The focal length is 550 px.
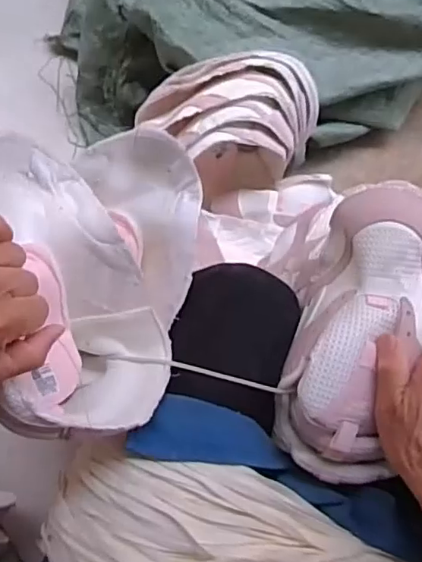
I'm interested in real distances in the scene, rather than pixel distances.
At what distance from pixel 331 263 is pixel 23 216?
0.255 metres

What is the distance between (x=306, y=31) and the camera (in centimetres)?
91.8

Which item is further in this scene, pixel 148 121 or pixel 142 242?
pixel 148 121

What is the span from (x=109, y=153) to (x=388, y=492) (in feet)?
1.148

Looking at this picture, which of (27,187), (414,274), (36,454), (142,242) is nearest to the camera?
(27,187)

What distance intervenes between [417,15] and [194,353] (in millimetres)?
720

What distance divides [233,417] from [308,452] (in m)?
0.072

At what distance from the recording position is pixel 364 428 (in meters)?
0.419

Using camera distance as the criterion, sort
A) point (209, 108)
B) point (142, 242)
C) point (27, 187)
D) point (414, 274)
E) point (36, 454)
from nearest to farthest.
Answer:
point (27, 187)
point (414, 274)
point (142, 242)
point (209, 108)
point (36, 454)

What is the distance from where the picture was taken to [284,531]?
420 mm

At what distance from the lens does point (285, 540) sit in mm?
419

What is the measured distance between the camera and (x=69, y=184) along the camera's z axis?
41.3 centimetres

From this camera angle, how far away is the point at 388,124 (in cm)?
98.6

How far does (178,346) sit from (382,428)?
0.171 m

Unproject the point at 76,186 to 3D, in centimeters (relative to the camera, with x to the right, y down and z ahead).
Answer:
(-10.0, -7.0, 41.0)

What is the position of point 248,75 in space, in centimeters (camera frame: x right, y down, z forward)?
(4.5, -25.3, 71.7)

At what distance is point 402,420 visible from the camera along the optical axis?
0.387 metres

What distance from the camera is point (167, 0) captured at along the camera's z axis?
854 millimetres

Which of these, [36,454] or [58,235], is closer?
[58,235]

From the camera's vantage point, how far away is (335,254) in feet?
1.575

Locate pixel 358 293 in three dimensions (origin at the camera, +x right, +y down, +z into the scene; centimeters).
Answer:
(11.3, 1.0, 44.0)

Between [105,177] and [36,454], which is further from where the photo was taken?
[36,454]

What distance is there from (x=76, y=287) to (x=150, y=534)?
20.0cm
